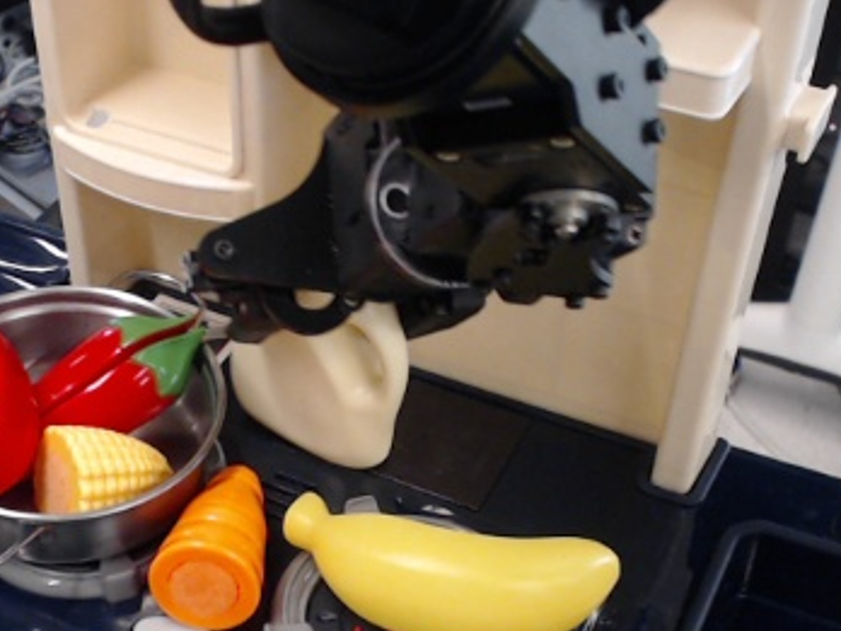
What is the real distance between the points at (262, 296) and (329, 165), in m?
0.039
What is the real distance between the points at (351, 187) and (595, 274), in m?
0.078
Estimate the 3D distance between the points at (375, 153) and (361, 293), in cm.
4.4
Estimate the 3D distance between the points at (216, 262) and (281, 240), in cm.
1.9
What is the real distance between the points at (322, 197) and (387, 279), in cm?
3.4
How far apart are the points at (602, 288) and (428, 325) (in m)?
0.097
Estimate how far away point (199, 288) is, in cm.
39.8
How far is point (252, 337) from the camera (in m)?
0.422
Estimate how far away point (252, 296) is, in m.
0.399
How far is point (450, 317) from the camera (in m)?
0.422
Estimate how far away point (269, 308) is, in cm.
40.0
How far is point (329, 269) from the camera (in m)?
0.392
